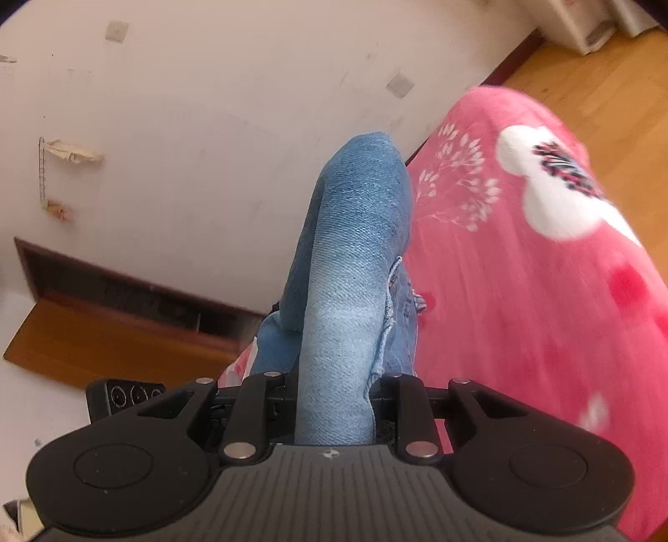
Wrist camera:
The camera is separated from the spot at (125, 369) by 78.0 inches.
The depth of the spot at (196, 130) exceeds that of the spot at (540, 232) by 28.7 inches.
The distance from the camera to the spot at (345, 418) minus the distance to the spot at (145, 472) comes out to 1.6 inches.
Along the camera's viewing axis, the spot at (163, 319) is 90.3 inches out.
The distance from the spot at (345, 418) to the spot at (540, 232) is 12.8 inches.
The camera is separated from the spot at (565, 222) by 10.5 inches.
